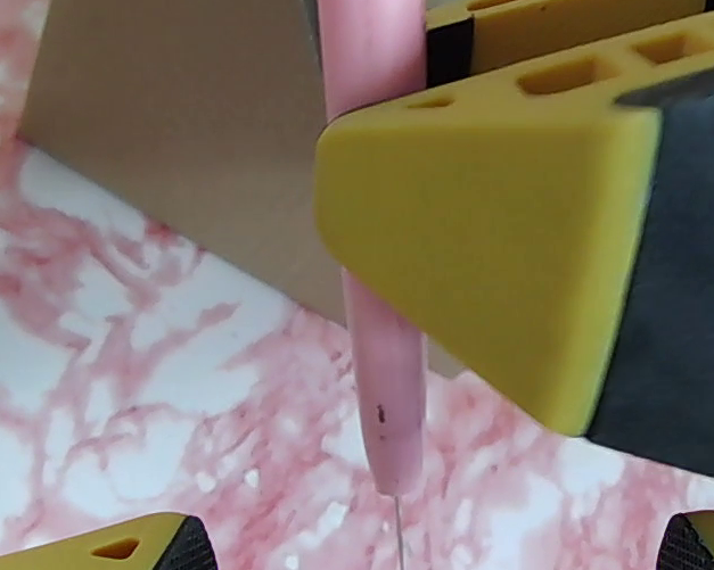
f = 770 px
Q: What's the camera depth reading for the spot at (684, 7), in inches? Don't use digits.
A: Four inches.
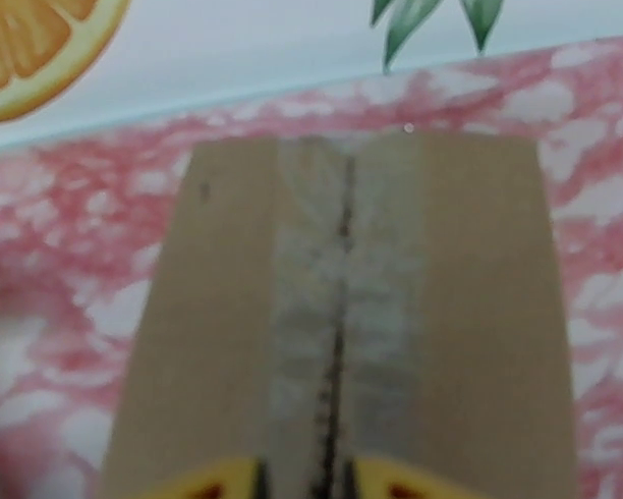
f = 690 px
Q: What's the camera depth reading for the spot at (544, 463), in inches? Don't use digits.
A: Seven inches.
